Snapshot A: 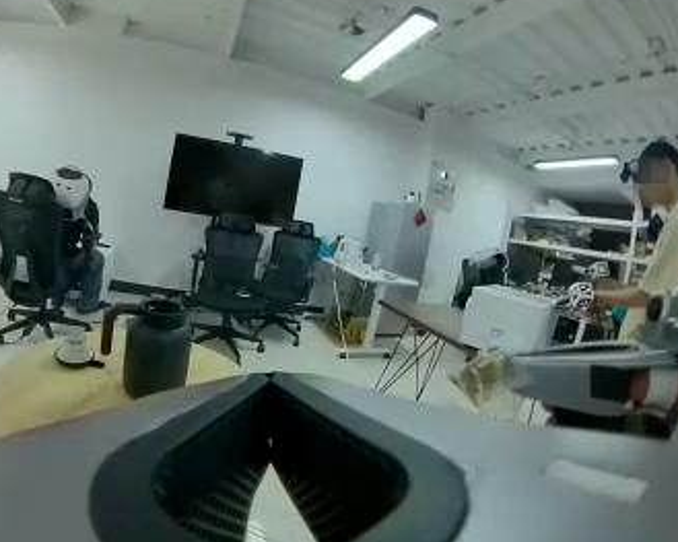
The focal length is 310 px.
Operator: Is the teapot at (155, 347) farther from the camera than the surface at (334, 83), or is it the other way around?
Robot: the surface at (334, 83)
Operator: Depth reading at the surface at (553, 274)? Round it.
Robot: 4.0 m
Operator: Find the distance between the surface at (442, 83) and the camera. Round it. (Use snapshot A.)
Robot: 3.2 m
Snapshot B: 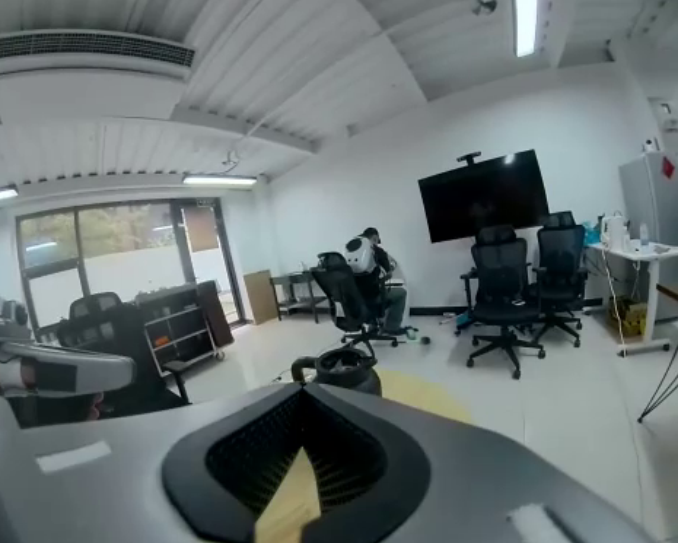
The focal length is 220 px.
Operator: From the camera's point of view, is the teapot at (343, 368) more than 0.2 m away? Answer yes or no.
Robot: yes
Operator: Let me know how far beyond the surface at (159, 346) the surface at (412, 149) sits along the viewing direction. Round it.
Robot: 0.7 m
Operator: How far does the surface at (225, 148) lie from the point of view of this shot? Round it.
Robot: 2.8 m
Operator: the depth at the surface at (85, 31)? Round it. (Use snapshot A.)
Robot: 2.0 m
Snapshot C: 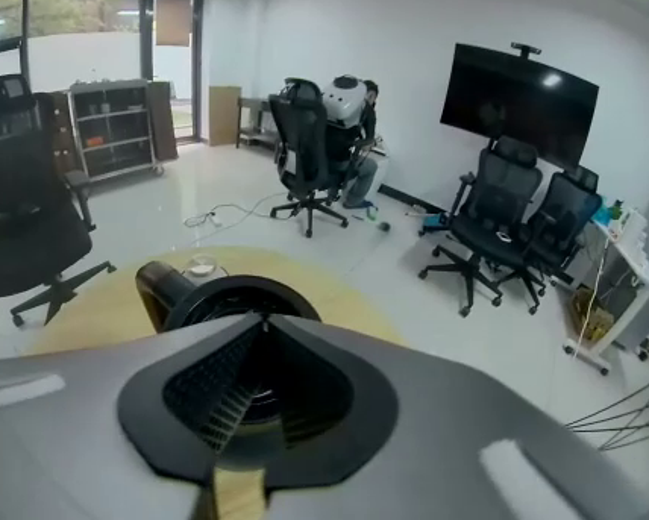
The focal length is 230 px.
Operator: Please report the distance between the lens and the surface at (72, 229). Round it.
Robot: 0.6 m
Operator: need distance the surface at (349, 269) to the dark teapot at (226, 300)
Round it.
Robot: 1.5 m
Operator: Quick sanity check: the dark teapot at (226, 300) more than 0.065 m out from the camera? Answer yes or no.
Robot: yes
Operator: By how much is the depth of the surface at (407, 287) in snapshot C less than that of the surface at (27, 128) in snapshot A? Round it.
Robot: 0.3 m
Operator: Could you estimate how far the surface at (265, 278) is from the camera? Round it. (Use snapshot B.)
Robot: 4.2 m
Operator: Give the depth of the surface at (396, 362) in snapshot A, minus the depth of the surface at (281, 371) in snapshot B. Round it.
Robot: 0.9 m
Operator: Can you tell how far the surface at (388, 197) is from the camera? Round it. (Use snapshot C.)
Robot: 2.7 m
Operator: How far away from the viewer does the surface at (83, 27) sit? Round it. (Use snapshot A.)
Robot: 2.0 m
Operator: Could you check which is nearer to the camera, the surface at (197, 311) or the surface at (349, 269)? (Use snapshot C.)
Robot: the surface at (197, 311)
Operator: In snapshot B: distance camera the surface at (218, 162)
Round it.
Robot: 3.1 m
